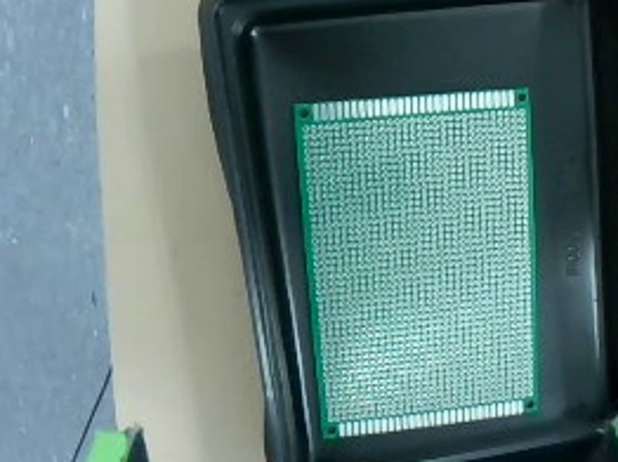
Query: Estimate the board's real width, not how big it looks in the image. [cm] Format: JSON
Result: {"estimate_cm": 7.8}
